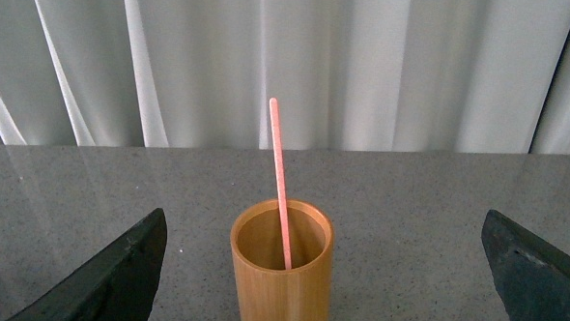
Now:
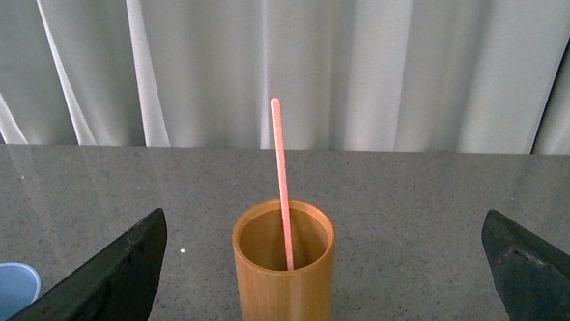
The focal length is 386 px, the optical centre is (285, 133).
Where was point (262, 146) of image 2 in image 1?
[260, 146]
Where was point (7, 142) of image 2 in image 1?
[6, 143]
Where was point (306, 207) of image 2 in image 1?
[304, 207]
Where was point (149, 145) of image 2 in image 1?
[147, 145]
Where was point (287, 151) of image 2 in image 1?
[285, 151]
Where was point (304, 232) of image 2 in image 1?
[302, 232]
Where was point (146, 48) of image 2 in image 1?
[144, 49]
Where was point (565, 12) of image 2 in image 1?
[562, 12]
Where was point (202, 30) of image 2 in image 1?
[200, 31]
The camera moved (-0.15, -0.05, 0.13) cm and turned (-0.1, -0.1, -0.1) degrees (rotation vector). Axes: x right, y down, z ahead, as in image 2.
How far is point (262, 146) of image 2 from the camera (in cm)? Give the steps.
Same point in image 1: (260, 146)
Lens distortion: small
Without the rotation = (260, 146) rotated by (0.1, 0.1, 0.1) degrees = (261, 145)
Parallax in x = 261 - 262 = -1 px, too small to triangulate
Depth ≈ 67.9 cm
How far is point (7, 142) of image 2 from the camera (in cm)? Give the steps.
Same point in image 1: (6, 143)
Lens distortion: small
Without the rotation = (6, 143) rotated by (0.1, 0.1, 0.1) degrees = (7, 142)
Parallax in x = 7 - 7 = 0 px, too small to triangulate
Depth ≈ 69.1 cm
